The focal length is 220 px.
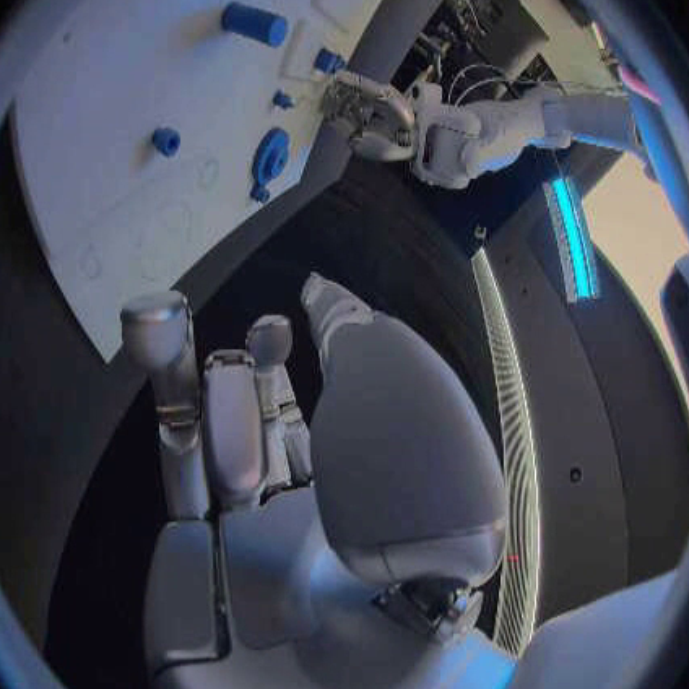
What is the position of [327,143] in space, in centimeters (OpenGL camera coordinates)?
(-3.2, 35.0, -40.2)

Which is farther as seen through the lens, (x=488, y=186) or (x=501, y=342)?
(x=488, y=186)

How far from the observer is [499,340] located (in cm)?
161.9

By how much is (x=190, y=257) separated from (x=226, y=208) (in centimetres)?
6.2

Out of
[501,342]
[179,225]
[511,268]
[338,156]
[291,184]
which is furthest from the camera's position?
[511,268]

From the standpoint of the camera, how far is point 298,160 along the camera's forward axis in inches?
12.61

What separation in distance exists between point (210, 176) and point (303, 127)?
0.180 meters

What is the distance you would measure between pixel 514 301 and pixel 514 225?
1.008m

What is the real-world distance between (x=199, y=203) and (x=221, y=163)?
3.8 centimetres

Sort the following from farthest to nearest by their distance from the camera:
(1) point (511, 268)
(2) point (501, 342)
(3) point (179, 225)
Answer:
(1) point (511, 268) → (2) point (501, 342) → (3) point (179, 225)

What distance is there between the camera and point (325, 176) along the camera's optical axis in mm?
561

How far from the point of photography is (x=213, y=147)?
138 mm

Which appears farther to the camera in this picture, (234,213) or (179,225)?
(234,213)

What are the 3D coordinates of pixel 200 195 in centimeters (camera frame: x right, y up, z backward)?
(-13.1, 11.3, -15.9)

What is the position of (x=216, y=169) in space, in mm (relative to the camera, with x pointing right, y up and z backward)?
(-117, 134, -160)

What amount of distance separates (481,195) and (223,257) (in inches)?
120.21

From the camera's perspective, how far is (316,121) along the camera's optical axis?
0.283m

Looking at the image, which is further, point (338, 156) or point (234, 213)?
point (338, 156)

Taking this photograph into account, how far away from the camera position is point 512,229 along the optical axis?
2155 mm

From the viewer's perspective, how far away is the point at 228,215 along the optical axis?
225 millimetres

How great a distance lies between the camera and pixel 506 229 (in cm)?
224.2

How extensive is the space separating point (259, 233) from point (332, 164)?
32.8 centimetres

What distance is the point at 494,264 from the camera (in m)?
2.282
